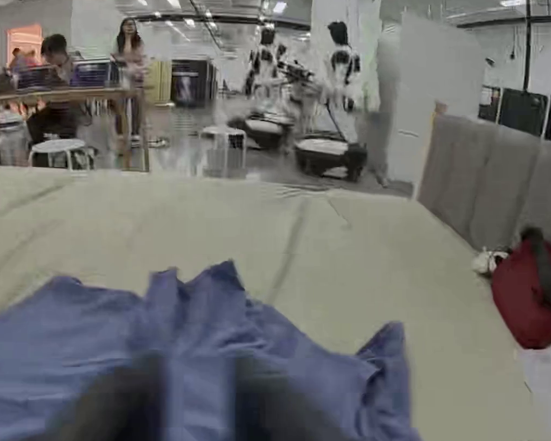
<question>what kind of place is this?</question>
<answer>it's a big indoor workspace with bright ceiling lights and a shiny floor.</answer>
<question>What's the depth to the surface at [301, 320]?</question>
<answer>0.46 m</answer>
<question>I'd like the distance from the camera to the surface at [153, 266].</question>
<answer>0.51 m</answer>
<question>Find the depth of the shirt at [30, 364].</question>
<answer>0.26 m</answer>
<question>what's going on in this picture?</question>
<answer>a rumpled blue cloth lies on a pale covered surface, with a red bag off to the right and people and robot-like machines in the background.</answer>
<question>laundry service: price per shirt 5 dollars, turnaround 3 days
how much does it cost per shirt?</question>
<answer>5 dollars</answer>
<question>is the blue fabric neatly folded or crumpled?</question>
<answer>it's crumpled, with bits of it sticking up.</answer>
